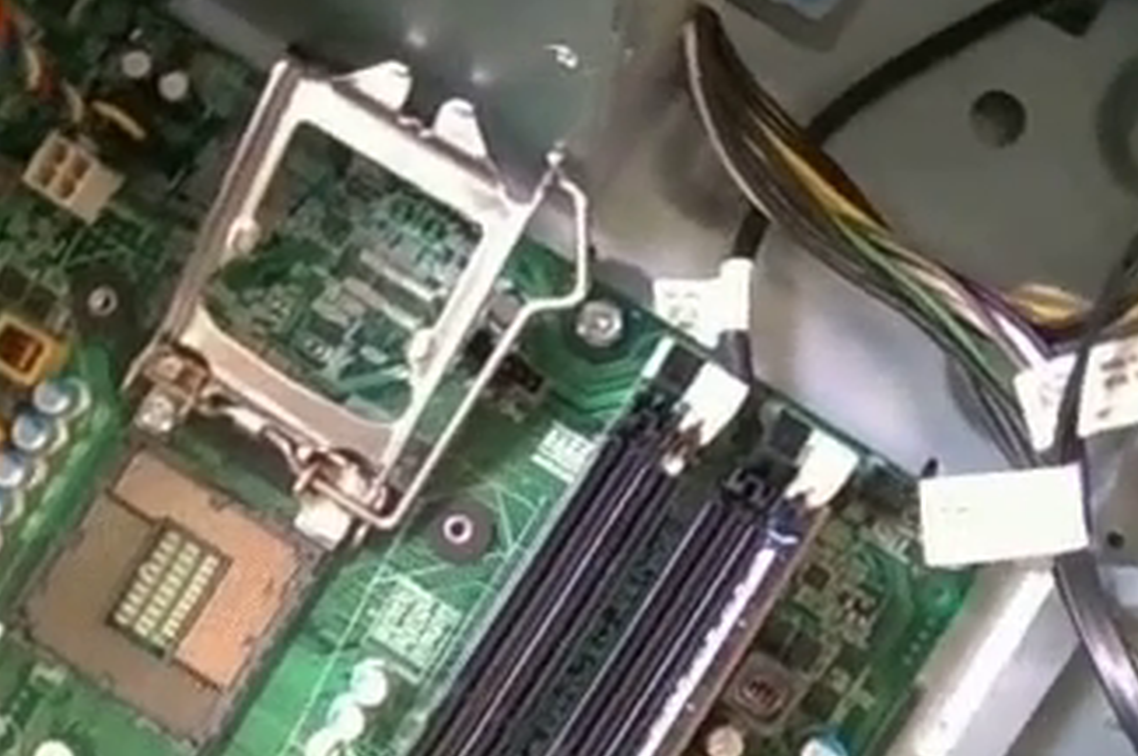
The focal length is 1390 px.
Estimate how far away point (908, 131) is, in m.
0.25
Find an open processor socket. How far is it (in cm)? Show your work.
Location: (183, 579)
Edges: (78, 531), (267, 657)
Size in pixels = √((267 − 78)² + (657 − 531)²) = 227 px
True size ≈ 4.0 cm
Distance = focal length × true size ÷ size in pixels = 1390 × 4.0 ÷ 227 = 24.5 cm
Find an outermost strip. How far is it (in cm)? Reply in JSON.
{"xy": [723, 649], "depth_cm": 20.9}
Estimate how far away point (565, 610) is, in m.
0.23
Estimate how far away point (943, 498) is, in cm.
20.8
